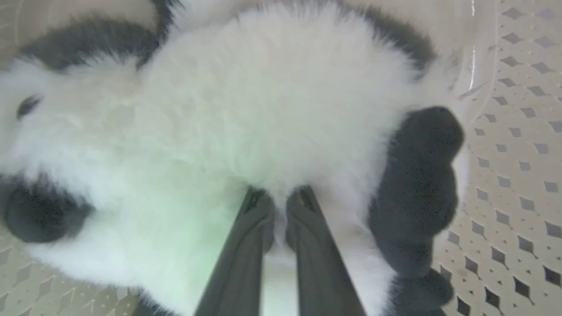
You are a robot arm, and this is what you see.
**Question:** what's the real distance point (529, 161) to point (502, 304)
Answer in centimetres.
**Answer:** around 7.3 centimetres

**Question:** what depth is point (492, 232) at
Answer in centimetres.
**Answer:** around 13.6 centimetres

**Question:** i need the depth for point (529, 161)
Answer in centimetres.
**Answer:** around 13.6 centimetres

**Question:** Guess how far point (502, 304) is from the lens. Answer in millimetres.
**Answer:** around 116 millimetres

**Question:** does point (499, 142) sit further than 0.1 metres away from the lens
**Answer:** yes

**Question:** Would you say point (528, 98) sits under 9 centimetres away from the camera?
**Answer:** no

